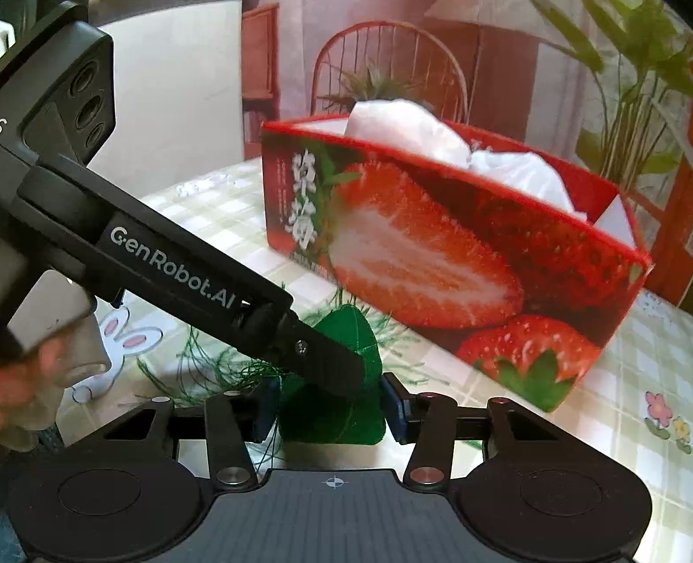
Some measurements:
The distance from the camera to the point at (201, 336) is 23.4 centimeters.
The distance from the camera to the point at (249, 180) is 49.9 centimeters.
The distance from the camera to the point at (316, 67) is 69.4 centimeters.
